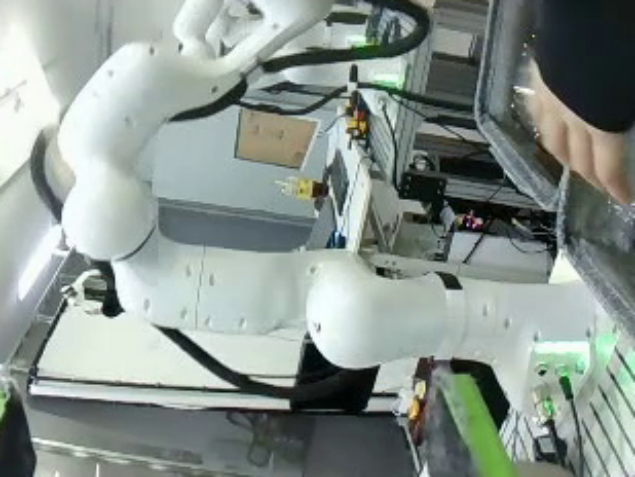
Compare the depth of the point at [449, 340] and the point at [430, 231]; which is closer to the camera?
point at [449, 340]
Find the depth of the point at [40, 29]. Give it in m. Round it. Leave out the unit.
4.0
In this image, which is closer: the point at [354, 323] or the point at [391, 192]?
point at [354, 323]
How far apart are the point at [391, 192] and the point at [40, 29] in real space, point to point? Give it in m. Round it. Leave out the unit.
2.5
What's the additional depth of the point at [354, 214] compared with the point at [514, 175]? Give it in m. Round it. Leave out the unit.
1.9
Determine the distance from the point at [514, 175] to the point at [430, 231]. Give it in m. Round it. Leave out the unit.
2.0
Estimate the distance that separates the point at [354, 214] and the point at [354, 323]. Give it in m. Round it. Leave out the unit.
1.8
